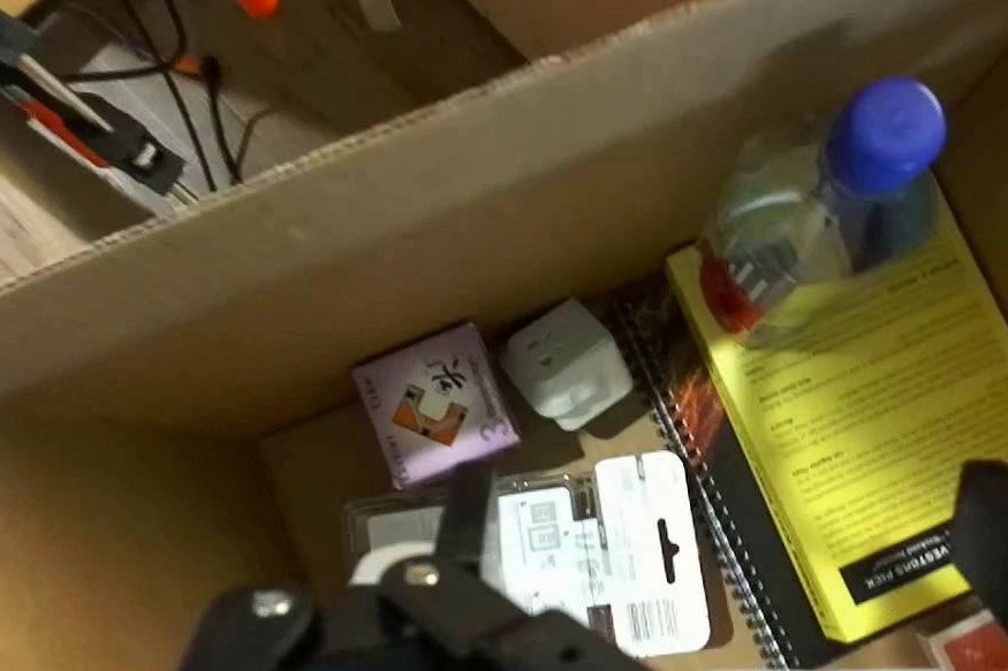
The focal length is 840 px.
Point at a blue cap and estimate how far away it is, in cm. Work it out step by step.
Position in the image: (888, 130)
Endpoints: (850, 101), (921, 172)
Span in the image = sqrt((921 - 850)^2 + (172 - 101)^2) = 100 px
Real span ≈ 2.9 cm
Distance = focal length * real span / span in the image = 840 * 2.9 / 100 = 24.4 cm
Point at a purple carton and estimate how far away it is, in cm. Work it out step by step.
Position in the image: (427, 387)
Endpoints: (375, 429), (495, 383)
Span in the image = sqrt((495 - 375)^2 + (429 - 383)^2) = 129 px
Real span ≈ 6.0 cm
Distance = focal length * real span / span in the image = 840 * 6.0 / 129 = 39.1 cm
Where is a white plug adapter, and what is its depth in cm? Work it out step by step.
Position in the image: (561, 358)
Endpoints: (536, 321), (600, 413)
Span in the image = sqrt((600 - 536)^2 + (413 - 321)^2) = 112 px
Real span ≈ 5.7 cm
Distance = focal length * real span / span in the image = 840 * 5.7 / 112 = 42.8 cm
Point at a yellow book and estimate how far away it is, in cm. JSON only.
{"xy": [894, 395], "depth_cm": 41.3}
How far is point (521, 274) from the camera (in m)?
0.364
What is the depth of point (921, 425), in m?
0.411
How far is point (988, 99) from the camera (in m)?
0.363
